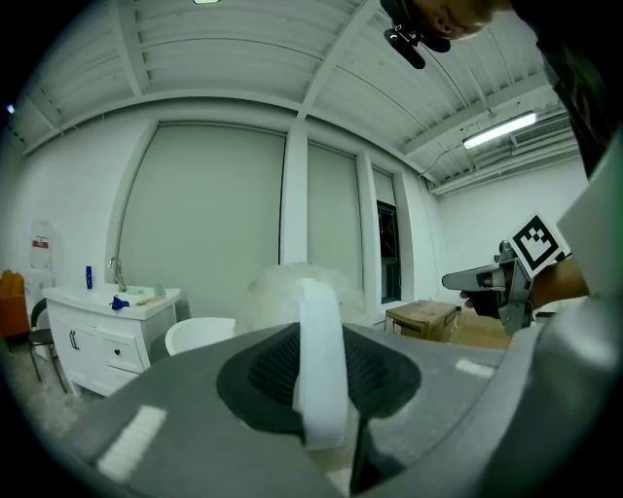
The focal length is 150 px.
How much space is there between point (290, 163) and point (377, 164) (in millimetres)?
1447

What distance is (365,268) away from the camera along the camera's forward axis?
166.4 centimetres

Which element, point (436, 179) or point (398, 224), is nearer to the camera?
point (398, 224)

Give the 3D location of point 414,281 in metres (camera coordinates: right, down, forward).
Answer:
(1.433, 0.445, 1.841)

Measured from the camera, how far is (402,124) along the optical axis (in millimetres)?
1417

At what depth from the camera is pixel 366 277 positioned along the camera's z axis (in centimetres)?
163.7

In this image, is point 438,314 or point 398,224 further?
point 398,224

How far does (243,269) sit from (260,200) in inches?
24.79

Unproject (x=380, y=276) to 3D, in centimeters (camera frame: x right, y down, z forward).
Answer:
(74.8, 29.6, 156.0)

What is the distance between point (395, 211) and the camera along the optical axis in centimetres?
213.2

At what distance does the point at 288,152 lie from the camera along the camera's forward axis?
1.291 m

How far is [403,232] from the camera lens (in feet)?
6.635

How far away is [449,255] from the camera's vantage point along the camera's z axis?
7.850 ft

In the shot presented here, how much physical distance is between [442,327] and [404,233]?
141.4 cm

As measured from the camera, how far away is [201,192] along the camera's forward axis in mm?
1038

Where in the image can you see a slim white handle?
(322, 361)

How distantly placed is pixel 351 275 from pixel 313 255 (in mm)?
518

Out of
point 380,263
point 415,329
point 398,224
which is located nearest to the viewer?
point 415,329
